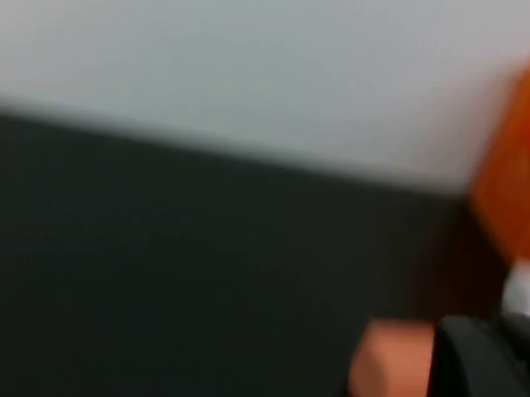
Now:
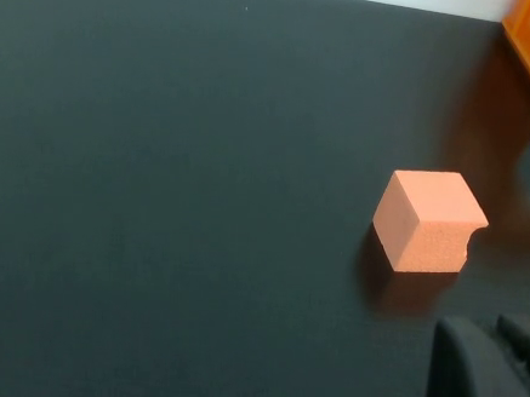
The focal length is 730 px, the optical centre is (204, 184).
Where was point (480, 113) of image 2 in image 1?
[447, 278]
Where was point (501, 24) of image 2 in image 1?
[465, 193]
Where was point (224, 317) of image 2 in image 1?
out of view
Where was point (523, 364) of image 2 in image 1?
on the gripper
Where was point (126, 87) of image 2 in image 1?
[108, 245]
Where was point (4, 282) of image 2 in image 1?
out of view
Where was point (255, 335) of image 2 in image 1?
out of view
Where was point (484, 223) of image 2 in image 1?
hidden
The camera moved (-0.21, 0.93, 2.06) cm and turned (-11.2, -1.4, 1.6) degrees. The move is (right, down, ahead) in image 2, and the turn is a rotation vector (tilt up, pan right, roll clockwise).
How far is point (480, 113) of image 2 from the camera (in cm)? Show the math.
Same point in image 1: (447, 278)
Lens distortion: small
Corrected for the turn = (447, 278) rotated by (11.2, 1.4, -1.6) degrees = (466, 128)
Parallax in y = 128 - 113 = 15 px
Pixels from centre = 128 - 184 = -56 px
Depth = (focal length * move down - pixels from centre * move ahead) / parallax = (730 * 0.93 - (-56) * 2.06) / 15 = (678.9 - (-115.36)) / 15 = 794.26 / 15 = 53.0 cm
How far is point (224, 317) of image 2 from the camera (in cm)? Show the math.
Same point in image 1: out of view, so can't triangulate
Depth ≈ 34.3 cm
